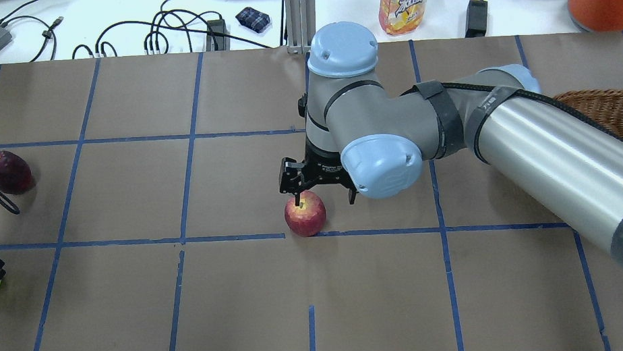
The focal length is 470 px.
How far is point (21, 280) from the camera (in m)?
0.876
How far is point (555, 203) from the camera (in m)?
0.392
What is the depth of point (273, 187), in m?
0.936
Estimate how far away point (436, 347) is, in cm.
78.7
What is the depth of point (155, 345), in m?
0.814
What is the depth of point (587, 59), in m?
1.025
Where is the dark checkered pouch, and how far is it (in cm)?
(256, 21), 121.0 cm
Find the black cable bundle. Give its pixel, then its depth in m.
(215, 28), 1.182 m
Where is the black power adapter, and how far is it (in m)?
(477, 11), 1.175 m
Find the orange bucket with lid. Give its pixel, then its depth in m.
(595, 15), 1.109 m
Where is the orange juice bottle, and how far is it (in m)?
(396, 17), 1.147 m
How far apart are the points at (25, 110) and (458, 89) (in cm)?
96.4
